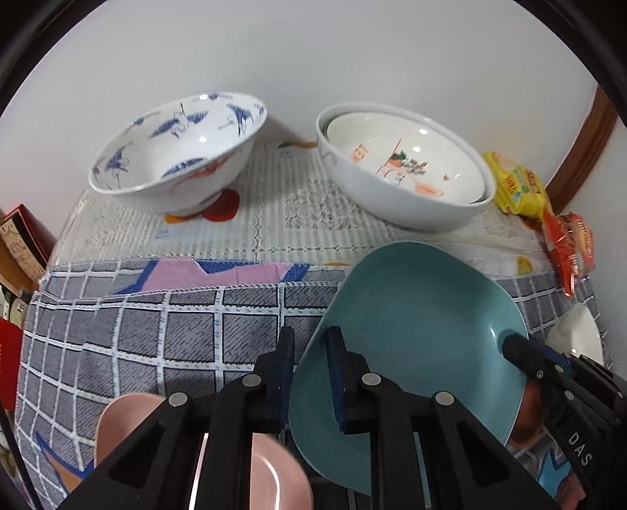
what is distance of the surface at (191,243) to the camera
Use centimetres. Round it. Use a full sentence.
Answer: The surface at (191,243) lies at roughly 20 cm from the camera.
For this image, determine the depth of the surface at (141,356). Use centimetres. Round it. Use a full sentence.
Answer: Looking through the camera, the surface at (141,356) is about 13 cm away.
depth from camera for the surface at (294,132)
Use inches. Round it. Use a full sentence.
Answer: The range from the camera to the surface at (294,132) is 11 in.
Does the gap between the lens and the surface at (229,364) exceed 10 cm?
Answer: yes
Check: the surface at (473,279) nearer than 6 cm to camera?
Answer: no
